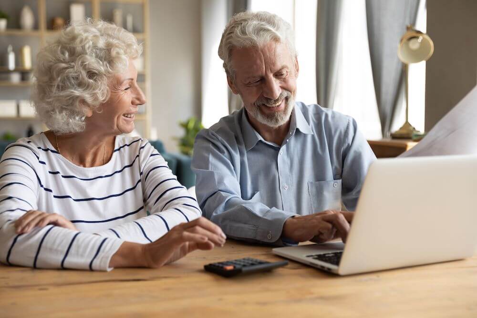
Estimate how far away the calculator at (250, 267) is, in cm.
107.1
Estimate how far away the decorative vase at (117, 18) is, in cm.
702.7
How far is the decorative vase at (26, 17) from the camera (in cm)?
682.8
